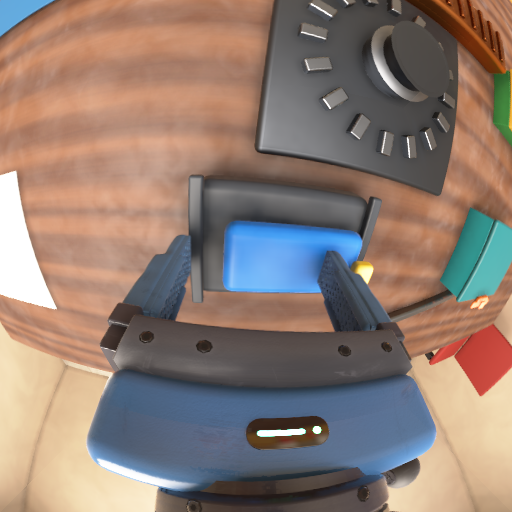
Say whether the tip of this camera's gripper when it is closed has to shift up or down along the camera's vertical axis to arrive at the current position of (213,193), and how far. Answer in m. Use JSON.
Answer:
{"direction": "up", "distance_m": 0.046}

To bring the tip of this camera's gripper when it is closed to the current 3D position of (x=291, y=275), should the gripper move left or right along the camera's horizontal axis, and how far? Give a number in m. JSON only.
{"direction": "right", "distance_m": 0.025}

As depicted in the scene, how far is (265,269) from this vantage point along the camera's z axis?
0.154 meters

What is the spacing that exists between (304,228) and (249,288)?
0.059 meters

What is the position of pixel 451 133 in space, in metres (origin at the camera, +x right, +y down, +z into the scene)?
(0.216, -0.135, 0.145)

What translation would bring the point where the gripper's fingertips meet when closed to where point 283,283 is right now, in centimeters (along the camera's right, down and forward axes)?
(1.9, 1.8, 0.9)

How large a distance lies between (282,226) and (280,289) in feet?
0.161

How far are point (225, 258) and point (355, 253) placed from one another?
0.320 feet

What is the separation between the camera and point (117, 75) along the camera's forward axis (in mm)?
112

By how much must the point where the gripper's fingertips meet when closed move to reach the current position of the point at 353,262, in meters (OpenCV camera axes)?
(0.073, 0.002, 0.003)

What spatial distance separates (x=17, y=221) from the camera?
0.491 feet

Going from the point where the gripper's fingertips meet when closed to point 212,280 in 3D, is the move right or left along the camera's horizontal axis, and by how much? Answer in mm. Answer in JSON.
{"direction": "left", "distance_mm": 38}

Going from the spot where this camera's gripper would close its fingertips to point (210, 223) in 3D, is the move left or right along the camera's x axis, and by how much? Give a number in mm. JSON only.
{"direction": "left", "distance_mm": 35}

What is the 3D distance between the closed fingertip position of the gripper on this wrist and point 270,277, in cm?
1.6

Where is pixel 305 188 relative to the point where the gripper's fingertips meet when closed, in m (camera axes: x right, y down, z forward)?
(0.036, -0.054, 0.003)

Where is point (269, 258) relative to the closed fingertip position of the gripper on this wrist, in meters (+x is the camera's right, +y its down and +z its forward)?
(0.008, -0.001, -0.003)

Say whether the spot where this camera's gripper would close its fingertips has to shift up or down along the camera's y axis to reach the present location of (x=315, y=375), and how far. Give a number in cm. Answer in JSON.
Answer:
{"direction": "down", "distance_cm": 3.0}

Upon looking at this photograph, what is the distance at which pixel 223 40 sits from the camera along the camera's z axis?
111 millimetres

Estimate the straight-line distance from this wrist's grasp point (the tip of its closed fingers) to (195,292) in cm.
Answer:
6.4

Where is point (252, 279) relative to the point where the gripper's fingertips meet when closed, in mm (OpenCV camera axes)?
(-4, 14, 4)
